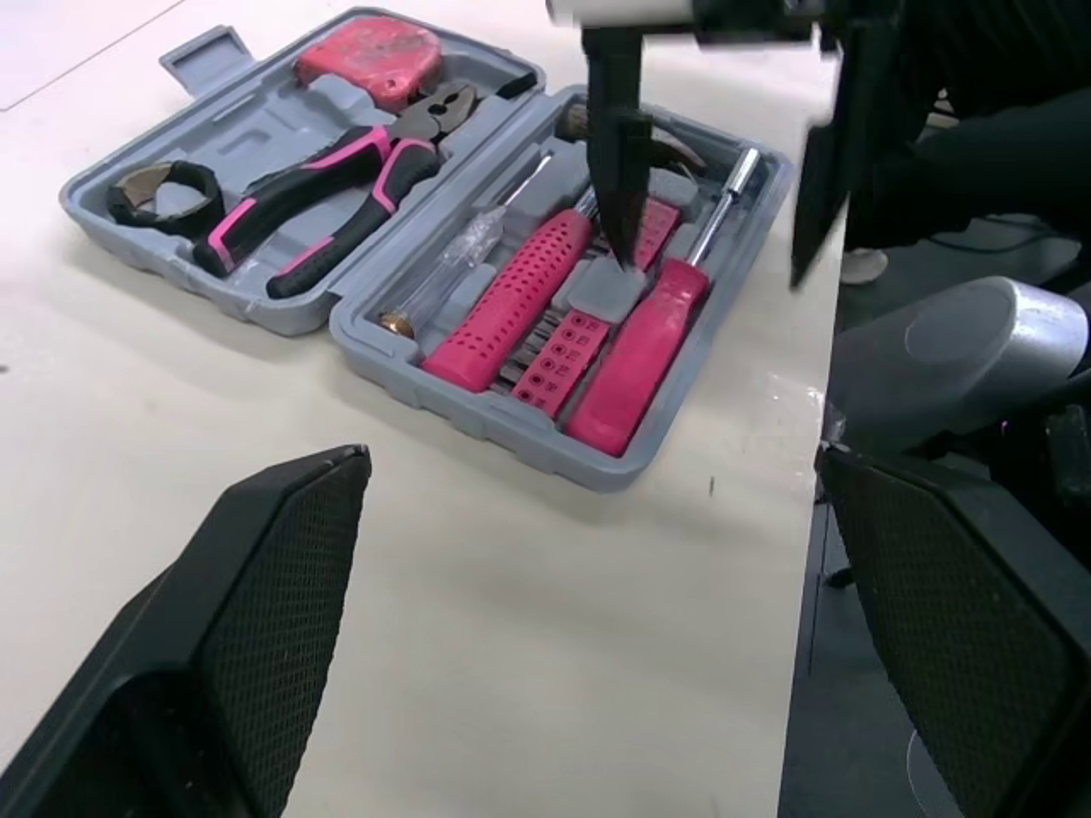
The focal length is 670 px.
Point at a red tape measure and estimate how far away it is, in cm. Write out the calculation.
Position in the image: (377, 46)
Edges: (318, 42), (433, 78)
Apparent size = √((433 − 318)² + (78 − 42)²) = 121 px
Physical size ≈ 6.1 cm
Depth = focal length × physical size / apparent size = 670 × 6.1 / 121 = 33.8 cm
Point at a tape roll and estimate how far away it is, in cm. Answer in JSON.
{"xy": [162, 190], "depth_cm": 27.0}
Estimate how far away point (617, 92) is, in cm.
20.5
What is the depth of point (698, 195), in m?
0.297
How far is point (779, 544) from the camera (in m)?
0.213
